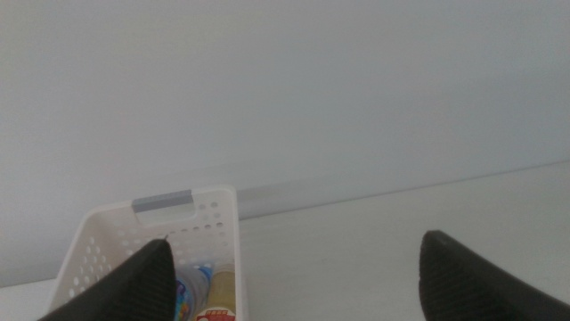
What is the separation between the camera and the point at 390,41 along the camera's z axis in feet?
1.705

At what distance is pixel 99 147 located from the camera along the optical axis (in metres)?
0.563

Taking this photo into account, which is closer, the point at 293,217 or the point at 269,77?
the point at 269,77

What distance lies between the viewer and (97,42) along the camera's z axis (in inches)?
18.81

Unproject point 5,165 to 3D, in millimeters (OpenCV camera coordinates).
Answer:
(-395, 4, 562)

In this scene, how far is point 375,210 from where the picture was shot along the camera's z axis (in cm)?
64.1

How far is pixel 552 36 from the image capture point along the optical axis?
0.539 metres

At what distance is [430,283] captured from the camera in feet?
0.362

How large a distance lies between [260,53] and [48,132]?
302mm

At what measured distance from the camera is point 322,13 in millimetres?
489

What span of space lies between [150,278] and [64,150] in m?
0.539

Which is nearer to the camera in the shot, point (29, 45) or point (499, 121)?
point (29, 45)

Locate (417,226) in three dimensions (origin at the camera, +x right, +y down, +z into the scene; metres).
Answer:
(0.190, 0.094, 0.601)

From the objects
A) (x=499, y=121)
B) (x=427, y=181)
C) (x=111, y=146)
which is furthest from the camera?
(x=427, y=181)

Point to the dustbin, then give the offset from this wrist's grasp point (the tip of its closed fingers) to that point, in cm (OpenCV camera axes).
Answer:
[178,222], offset (-14.6, 4.8, 40.0)

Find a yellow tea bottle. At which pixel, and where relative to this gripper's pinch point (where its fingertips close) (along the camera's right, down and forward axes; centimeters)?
(219,287), offset (-9.3, 13.0, 39.4)

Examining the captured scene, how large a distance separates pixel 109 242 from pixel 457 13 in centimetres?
52.9

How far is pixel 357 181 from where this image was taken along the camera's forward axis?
2.136 feet

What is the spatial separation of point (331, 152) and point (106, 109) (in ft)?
1.046

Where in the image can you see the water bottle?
(190,290)
